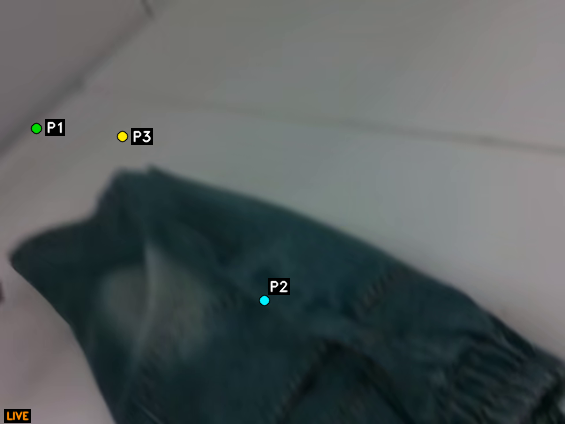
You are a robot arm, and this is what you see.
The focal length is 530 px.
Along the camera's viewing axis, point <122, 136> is 74.0 cm out.
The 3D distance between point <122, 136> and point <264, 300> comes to 42.5 cm.
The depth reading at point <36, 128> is 88.7 cm.
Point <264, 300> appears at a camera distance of 41.3 cm.
